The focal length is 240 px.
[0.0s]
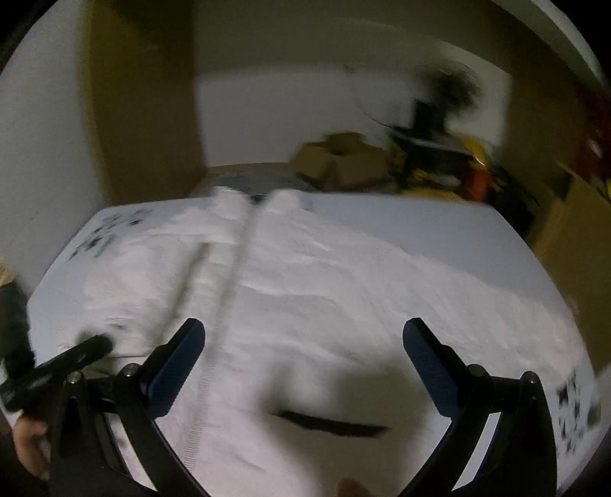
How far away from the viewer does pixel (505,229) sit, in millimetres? 493 millimetres
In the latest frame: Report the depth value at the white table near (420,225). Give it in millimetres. 491 millimetres
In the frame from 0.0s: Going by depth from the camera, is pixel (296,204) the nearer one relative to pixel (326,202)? yes
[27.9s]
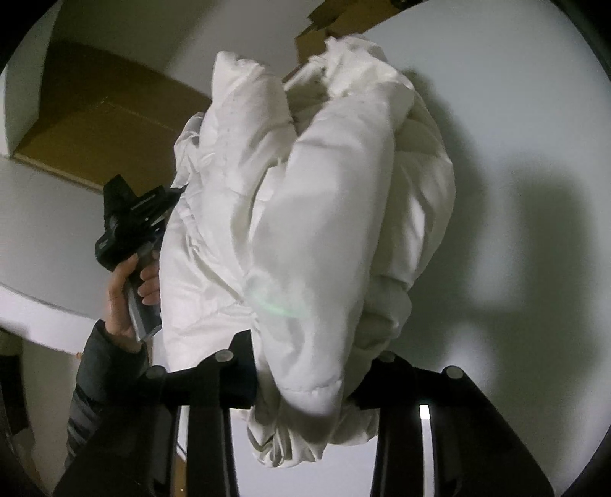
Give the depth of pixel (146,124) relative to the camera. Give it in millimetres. 967 millimetres
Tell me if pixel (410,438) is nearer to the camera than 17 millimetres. no
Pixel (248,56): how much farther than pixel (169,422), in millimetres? 1109 millimetres
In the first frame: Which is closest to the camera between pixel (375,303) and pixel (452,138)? pixel (375,303)
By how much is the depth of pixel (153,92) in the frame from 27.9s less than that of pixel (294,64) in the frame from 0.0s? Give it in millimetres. 234 millimetres
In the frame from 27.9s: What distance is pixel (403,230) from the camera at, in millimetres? 80 millimetres
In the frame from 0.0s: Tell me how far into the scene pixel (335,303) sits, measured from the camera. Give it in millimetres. 310 millimetres
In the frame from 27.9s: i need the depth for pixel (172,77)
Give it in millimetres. 1190 millimetres
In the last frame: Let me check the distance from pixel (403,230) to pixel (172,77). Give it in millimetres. 2022 millimetres
